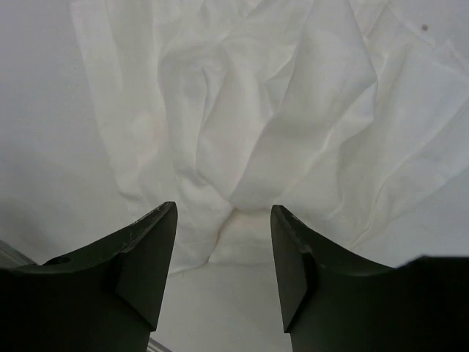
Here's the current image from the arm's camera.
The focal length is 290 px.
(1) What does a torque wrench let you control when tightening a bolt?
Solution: It lets you control how much turning force is applied to the bolt.
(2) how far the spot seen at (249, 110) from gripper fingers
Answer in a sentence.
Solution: I'd put it at 21.6 centimeters.
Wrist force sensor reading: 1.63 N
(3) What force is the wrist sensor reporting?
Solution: The wrist sensor is reporting 1.63 N.
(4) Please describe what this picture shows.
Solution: A crumpled white sheet of what looks like cloth lies on a pale surface, with two black gripper fingers reaching in from the bottom.
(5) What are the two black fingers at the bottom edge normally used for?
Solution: gripping and holding objects
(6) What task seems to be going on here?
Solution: probably handling or folding fabric
